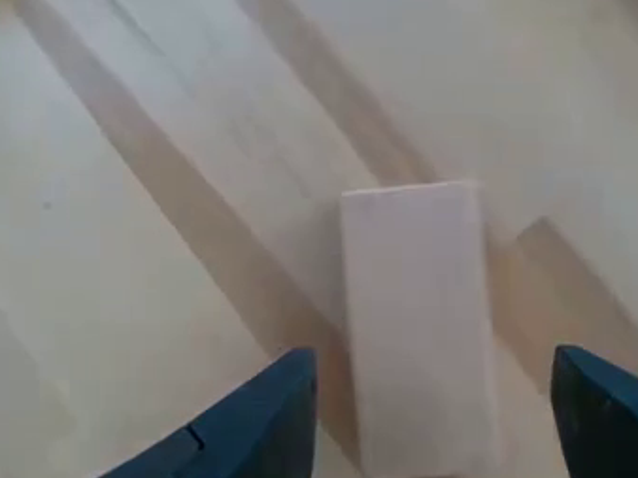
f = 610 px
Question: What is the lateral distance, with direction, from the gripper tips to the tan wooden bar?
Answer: Just about 0.1in left.

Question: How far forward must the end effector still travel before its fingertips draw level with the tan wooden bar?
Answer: The tan wooden bar: 1.2in.

